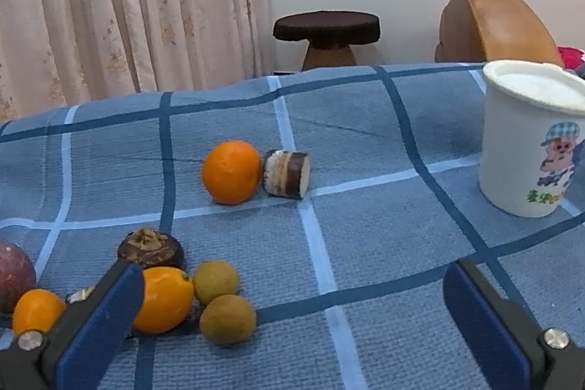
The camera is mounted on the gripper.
Input: After releasing the small yellow-green fruit near column 229, row 319, which way in the camera image should the wrist move to get to the white paper cup, right or left?
a. right
b. left
Output: a
Input: If the white paper cup were pushed sideways toward the image's middle, would it go left or right?
a. right
b. left
Output: b
Input: Treated as a south-up map, would the small yellow-green fruit near column 229, row 319 lie to the south of the white paper cup?
a. yes
b. no
Output: b
